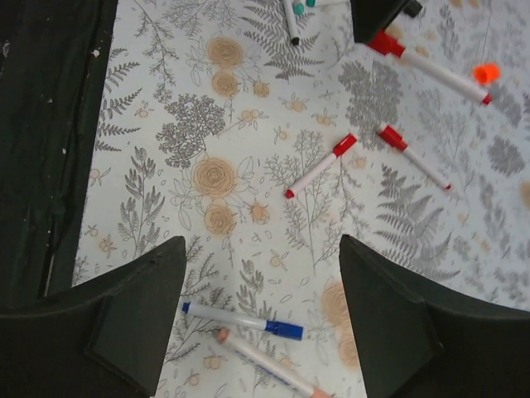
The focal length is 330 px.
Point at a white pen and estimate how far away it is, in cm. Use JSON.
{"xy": [290, 331], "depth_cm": 27.5}
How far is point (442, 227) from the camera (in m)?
0.366
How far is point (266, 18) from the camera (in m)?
0.383
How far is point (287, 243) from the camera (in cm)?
31.1
